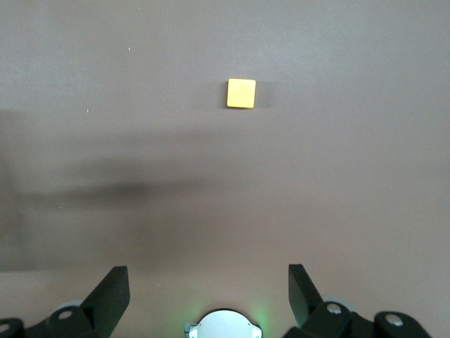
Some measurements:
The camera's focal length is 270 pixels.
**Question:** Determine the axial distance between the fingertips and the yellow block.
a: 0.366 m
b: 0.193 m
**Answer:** a: 0.366 m

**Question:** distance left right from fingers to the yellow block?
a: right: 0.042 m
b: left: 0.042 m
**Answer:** a: right: 0.042 m

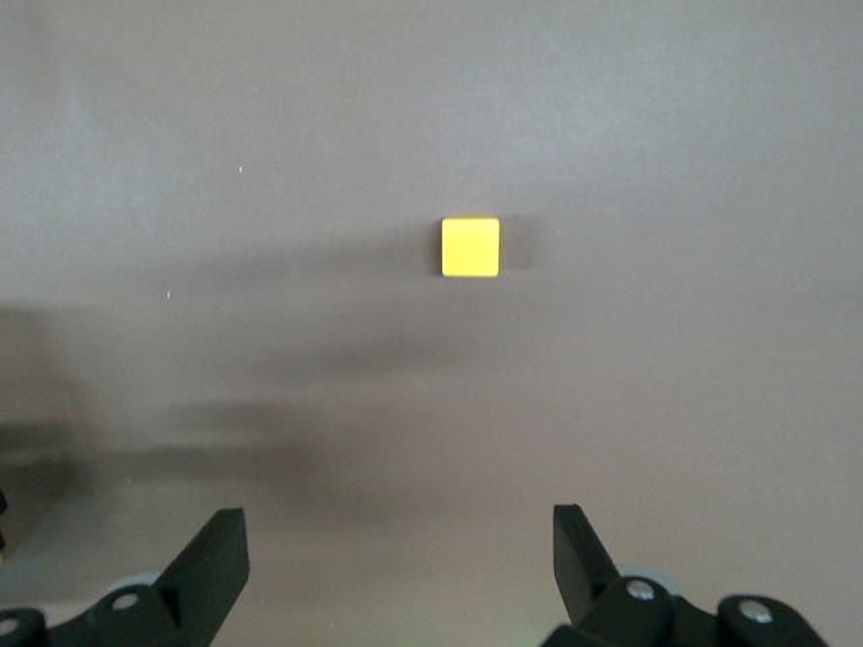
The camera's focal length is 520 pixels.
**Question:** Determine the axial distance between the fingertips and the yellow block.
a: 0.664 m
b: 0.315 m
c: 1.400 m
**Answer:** b: 0.315 m

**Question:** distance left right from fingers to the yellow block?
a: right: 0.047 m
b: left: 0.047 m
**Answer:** a: right: 0.047 m

